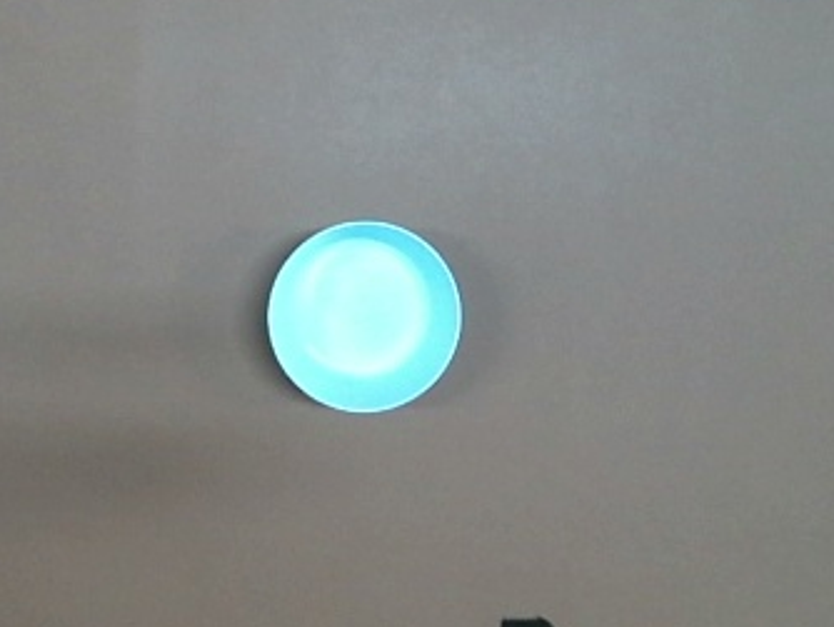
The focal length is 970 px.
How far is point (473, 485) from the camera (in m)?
0.659
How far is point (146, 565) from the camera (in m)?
0.664
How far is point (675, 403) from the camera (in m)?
0.653
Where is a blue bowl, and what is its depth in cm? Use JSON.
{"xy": [365, 308], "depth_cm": 63.8}
